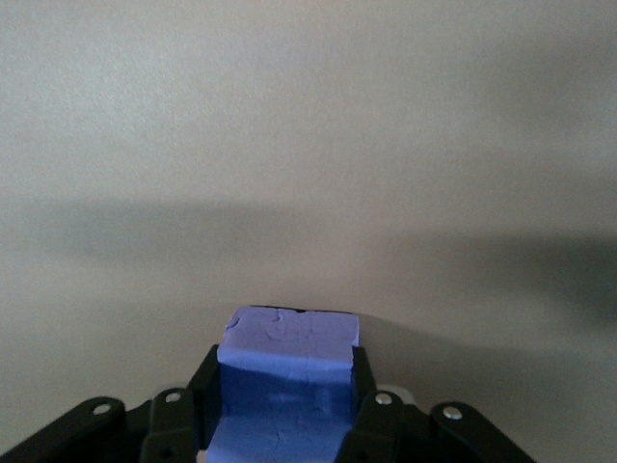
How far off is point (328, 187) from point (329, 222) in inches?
0.67

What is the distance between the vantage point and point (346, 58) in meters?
0.17

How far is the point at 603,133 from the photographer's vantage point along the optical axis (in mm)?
167

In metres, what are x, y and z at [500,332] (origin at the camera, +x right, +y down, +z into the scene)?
(0.095, 0.048, 0.186)

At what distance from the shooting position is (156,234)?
0.20 m

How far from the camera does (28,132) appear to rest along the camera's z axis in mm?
195

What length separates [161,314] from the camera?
20.4 centimetres

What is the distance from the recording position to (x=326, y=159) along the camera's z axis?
0.18m

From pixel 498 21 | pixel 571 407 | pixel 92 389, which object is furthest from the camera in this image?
pixel 92 389

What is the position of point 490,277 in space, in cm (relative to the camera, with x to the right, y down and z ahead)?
(8.8, 2.0, 18.2)

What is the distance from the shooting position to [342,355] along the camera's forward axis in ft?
0.49

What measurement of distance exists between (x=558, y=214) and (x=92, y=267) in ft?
0.79

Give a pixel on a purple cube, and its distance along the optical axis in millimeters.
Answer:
(287, 381), 146 millimeters

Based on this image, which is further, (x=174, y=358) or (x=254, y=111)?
(x=174, y=358)

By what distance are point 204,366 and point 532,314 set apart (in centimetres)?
15.6

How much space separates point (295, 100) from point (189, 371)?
0.16m

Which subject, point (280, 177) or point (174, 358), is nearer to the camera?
point (280, 177)

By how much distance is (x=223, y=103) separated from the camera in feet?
0.60
